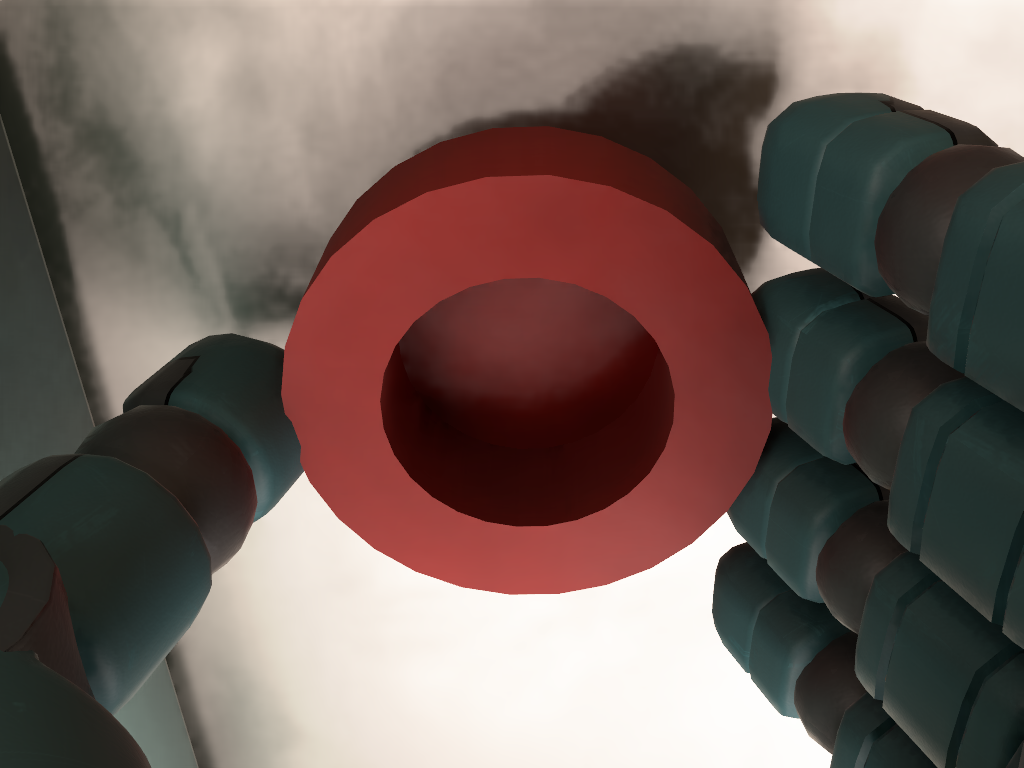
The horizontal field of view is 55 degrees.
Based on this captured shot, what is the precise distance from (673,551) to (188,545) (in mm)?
83

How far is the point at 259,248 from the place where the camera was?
186mm

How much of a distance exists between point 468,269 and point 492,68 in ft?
0.141

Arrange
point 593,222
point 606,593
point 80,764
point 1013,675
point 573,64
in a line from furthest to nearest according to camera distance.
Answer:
point 606,593 → point 573,64 → point 593,222 → point 1013,675 → point 80,764

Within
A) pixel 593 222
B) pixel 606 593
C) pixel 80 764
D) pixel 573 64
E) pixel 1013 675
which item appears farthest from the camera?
pixel 606 593

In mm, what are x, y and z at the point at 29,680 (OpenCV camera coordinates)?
(-50, 31, 102)

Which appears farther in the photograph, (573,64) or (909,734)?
(573,64)

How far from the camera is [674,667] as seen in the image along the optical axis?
0.793 feet

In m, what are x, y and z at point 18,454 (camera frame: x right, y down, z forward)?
(-0.083, 0.012, 0.166)

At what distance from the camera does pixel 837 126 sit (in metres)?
0.134

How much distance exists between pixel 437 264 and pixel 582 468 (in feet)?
0.180

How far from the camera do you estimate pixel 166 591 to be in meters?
0.131

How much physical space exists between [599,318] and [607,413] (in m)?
0.021

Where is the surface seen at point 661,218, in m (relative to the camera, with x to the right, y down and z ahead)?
(0.022, -0.024, 0.143)

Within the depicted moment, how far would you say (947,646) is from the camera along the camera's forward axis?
129 mm

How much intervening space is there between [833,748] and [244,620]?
137 mm

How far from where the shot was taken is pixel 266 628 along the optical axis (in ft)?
0.772

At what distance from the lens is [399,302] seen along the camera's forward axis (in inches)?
5.93

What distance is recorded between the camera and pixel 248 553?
224 mm

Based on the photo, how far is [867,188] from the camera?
127 millimetres

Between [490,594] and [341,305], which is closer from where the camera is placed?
[341,305]

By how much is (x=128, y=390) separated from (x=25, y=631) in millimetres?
101

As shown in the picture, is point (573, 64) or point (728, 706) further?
point (728, 706)
